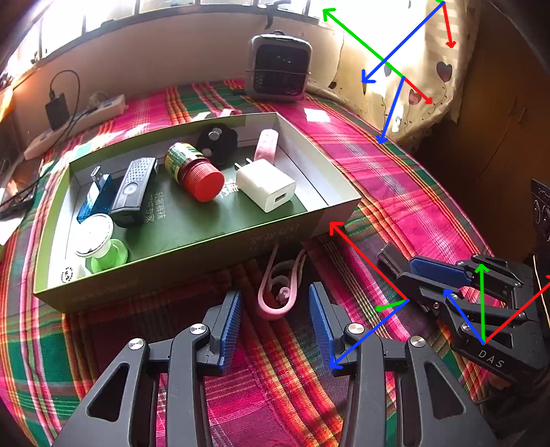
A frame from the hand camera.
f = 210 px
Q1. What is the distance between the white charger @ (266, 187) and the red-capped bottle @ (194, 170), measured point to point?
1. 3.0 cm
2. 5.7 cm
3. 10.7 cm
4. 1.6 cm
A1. 2. 5.7 cm

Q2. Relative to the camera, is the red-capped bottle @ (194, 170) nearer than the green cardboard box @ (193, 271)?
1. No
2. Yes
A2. 1. No

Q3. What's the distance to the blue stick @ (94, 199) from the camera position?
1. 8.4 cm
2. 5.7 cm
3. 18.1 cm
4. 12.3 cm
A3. 4. 12.3 cm

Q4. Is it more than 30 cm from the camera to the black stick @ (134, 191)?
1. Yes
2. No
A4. 2. No

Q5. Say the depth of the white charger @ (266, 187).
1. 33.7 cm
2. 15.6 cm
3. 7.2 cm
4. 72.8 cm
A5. 2. 15.6 cm

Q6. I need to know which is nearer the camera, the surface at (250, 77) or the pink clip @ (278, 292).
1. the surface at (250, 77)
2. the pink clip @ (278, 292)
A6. 2. the pink clip @ (278, 292)

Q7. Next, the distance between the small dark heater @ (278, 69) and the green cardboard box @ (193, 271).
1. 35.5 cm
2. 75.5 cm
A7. 1. 35.5 cm

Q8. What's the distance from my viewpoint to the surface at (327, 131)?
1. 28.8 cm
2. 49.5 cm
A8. 1. 28.8 cm

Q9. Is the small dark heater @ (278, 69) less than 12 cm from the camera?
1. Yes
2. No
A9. 2. No

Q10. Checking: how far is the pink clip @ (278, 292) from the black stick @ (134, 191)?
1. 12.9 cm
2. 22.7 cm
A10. 1. 12.9 cm

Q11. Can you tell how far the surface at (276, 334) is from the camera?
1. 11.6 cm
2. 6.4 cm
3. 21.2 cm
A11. 1. 11.6 cm

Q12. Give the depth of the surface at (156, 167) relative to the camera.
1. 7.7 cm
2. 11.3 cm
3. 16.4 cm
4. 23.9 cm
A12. 3. 16.4 cm

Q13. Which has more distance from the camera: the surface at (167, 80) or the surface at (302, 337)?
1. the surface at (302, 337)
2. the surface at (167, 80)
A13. 2. the surface at (167, 80)

